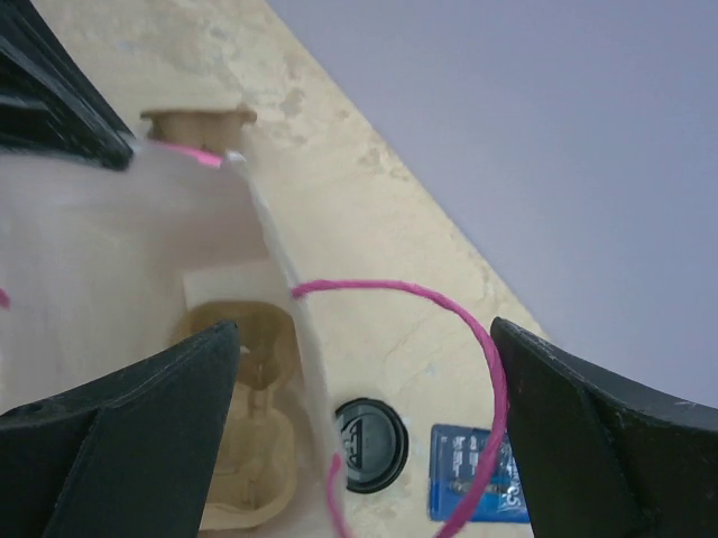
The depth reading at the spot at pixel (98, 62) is 48.0 centimetres.
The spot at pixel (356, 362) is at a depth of 50.4 centimetres.
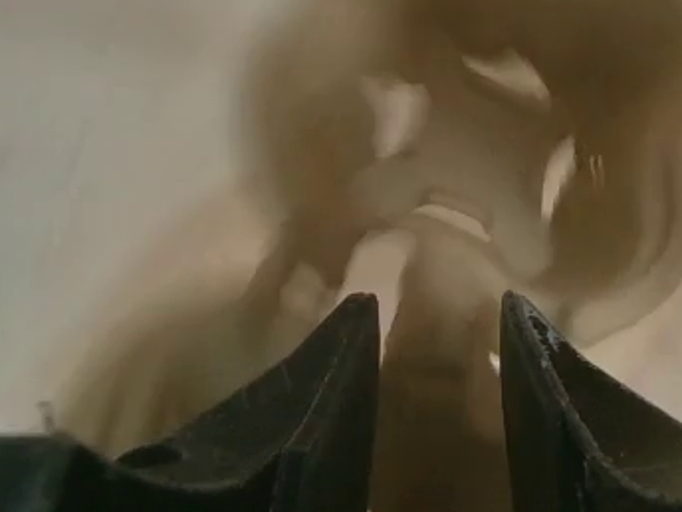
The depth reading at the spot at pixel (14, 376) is 27.1 centimetres.
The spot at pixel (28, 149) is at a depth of 25.0 centimetres.
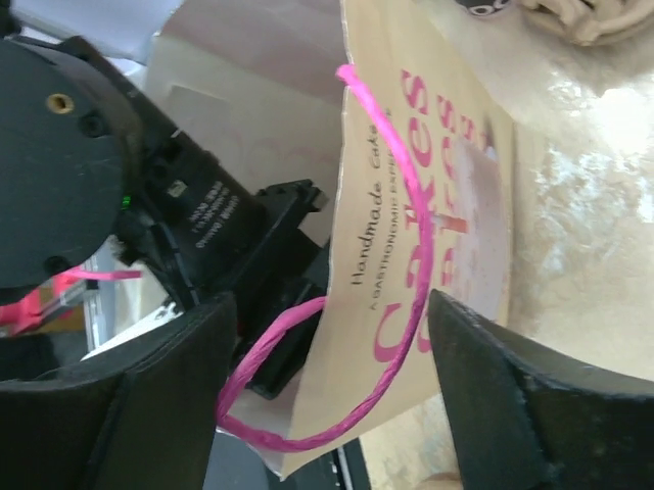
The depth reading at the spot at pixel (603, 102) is 31.0 centimetres.
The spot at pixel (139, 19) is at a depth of 70.0 centimetres.
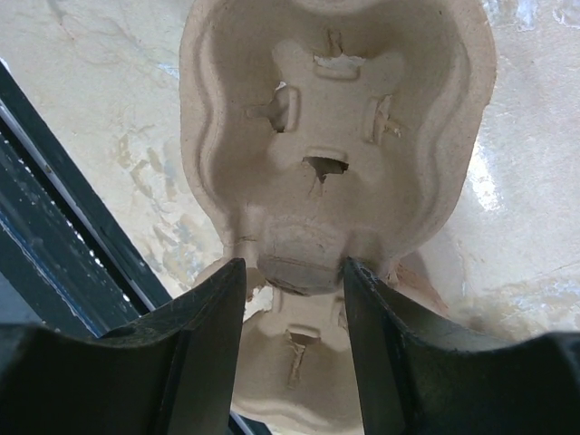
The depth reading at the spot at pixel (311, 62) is 15.3 centimetres.
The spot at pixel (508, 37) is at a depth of 18.5 centimetres.
